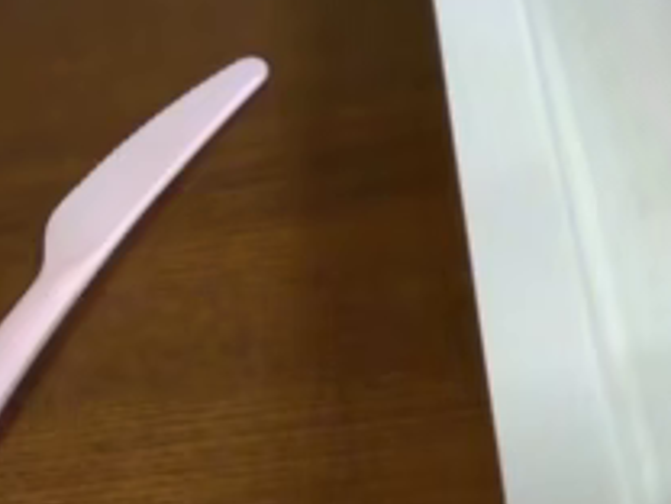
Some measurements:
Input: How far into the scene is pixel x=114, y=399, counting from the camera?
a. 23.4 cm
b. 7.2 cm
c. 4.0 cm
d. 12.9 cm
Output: a. 23.4 cm
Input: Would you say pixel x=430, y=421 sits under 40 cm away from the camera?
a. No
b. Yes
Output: b. Yes
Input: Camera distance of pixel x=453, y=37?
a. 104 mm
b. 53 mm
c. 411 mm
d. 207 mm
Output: d. 207 mm
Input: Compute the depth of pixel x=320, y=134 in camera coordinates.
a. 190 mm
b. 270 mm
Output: b. 270 mm
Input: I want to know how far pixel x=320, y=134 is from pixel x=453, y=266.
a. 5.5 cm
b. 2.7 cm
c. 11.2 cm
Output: a. 5.5 cm
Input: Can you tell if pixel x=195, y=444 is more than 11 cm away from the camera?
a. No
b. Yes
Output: b. Yes
